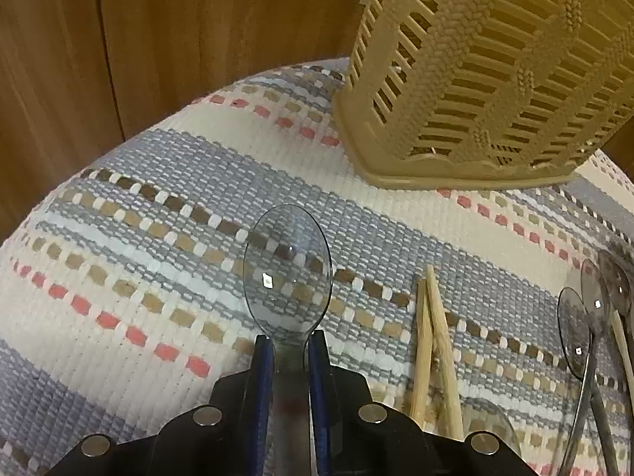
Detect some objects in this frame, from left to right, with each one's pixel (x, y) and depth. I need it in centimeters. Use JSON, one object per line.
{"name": "wooden chopstick", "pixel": [422, 368], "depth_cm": 13.1}
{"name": "wooden chopstick", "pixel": [452, 404], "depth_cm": 12.6}

